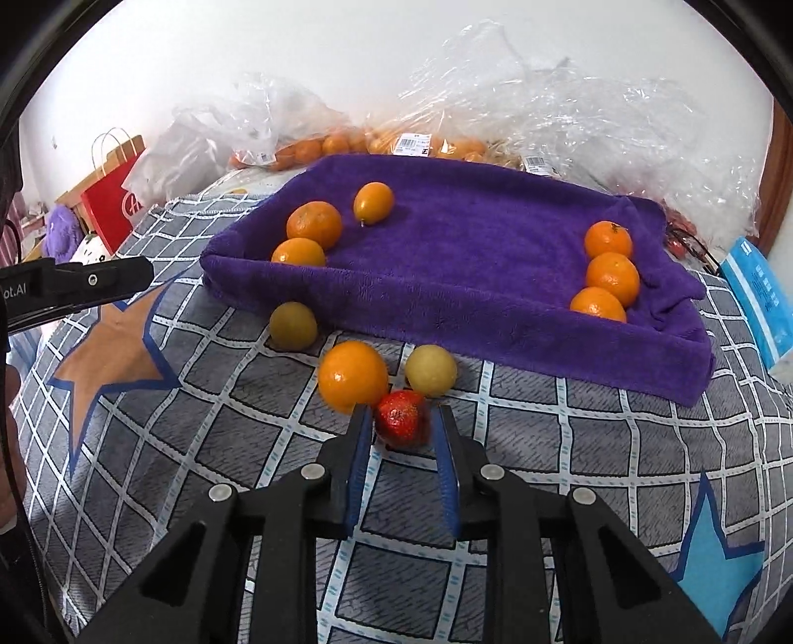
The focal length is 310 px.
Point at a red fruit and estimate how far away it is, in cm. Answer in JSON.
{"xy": [400, 414], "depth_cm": 11.6}
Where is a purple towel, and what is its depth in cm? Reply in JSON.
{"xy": [477, 260], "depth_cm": 20.7}
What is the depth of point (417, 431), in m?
0.12
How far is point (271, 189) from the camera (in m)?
0.32
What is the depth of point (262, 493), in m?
0.07
